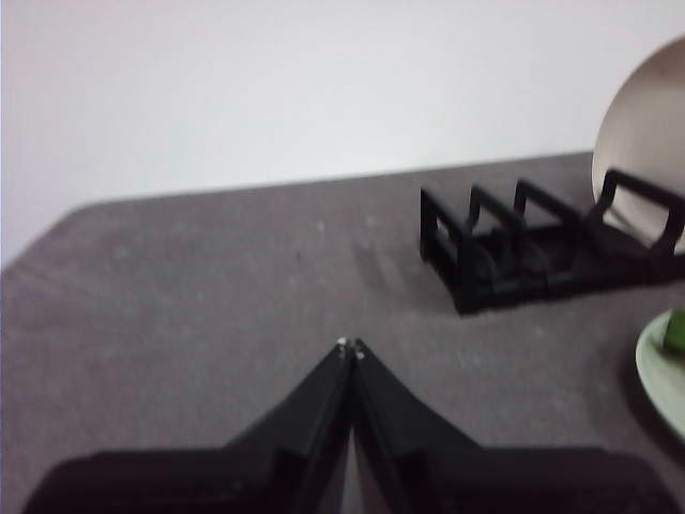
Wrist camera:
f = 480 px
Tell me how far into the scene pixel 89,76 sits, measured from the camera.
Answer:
661 millimeters
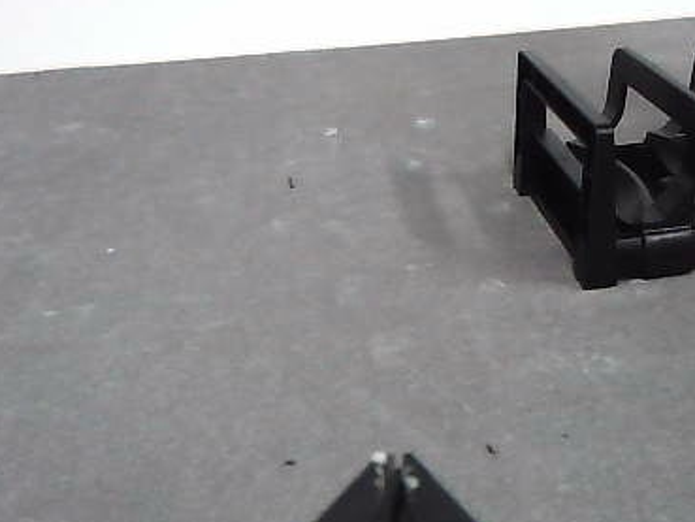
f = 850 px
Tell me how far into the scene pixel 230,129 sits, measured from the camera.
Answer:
590 millimeters
